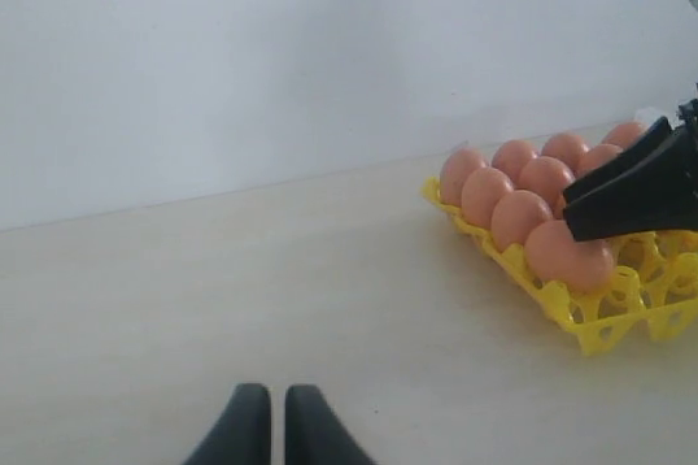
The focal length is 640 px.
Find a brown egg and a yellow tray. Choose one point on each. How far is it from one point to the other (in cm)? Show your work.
Brown egg: at (465, 161), depth: about 50.6 cm
Yellow tray: at (653, 291), depth: about 40.7 cm
Gap across the image: about 13.5 cm
Depth gap = 50.6 - 40.7 = 9.9 cm
Straight-line distance = sqrt(gap across the image^2 + depth gap^2) = sqrt(13.5^2 + 9.9^2) = 16.7 cm
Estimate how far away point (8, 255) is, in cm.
61.2
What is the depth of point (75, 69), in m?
0.597
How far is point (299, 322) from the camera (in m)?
0.467
